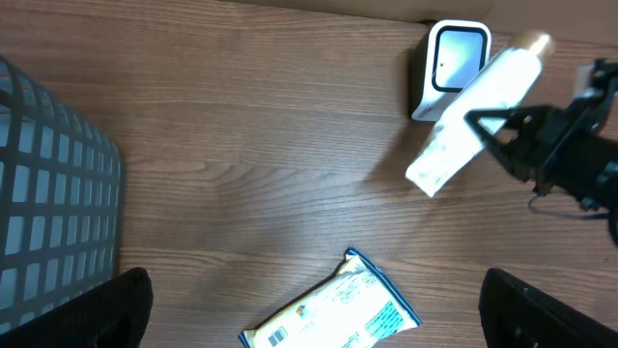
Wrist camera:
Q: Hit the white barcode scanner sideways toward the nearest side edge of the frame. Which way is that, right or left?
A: right
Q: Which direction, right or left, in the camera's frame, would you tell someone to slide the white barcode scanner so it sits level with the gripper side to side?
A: left
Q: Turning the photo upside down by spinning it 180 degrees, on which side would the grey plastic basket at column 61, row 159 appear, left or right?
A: right
